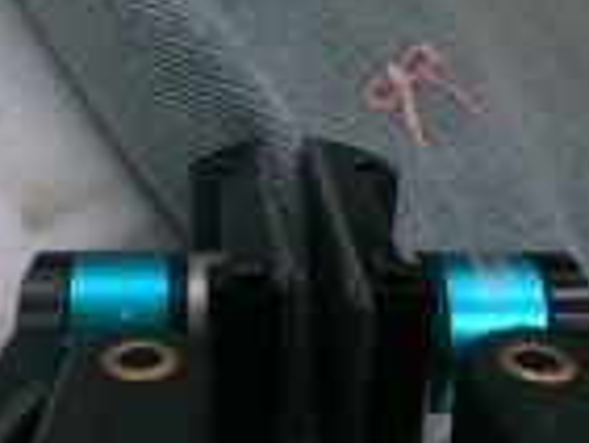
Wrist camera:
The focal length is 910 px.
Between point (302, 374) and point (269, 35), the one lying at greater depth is point (269, 35).
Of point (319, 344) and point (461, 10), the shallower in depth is point (319, 344).
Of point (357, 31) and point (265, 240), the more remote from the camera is point (357, 31).
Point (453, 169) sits 0.133m from the camera.
